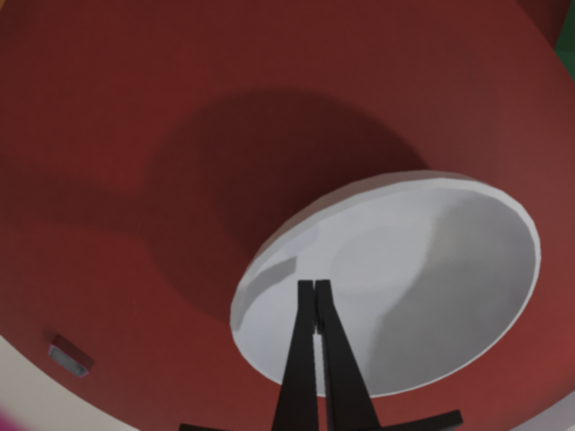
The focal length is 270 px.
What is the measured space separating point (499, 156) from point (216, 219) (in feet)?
0.509

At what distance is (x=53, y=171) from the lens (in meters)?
0.129

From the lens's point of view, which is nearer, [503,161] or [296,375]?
[296,375]

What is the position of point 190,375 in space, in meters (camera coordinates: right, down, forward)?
(-0.104, 0.171, 0.242)

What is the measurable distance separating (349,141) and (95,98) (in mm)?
130

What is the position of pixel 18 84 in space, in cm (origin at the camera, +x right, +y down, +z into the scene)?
(-17.4, -8.4, 9.8)

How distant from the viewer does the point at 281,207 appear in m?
0.133

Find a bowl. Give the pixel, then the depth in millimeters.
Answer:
(394, 277), 148 millimeters

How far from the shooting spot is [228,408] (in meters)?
0.287

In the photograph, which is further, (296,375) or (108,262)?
(108,262)

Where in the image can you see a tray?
(73, 354)

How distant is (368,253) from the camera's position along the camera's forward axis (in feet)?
0.459

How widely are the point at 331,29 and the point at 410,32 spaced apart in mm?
34

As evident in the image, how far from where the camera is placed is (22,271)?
0.624 ft

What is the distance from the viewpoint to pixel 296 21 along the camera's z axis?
3.54 inches

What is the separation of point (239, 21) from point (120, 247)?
149 millimetres

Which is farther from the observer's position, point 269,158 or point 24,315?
point 24,315

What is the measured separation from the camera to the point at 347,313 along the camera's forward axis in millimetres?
164

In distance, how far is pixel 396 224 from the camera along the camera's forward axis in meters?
0.129
